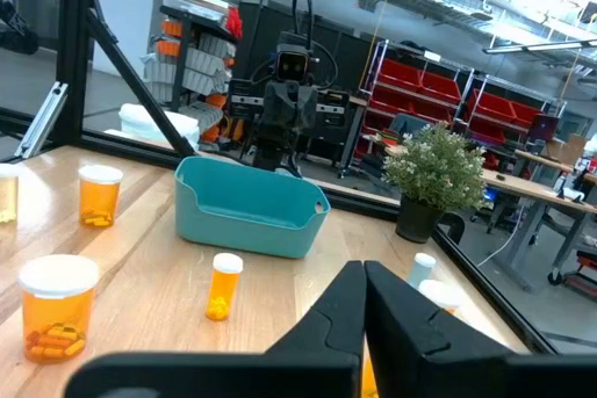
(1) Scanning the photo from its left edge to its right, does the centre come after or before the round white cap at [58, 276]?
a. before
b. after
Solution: b
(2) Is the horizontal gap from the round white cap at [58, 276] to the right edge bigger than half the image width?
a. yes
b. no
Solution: a
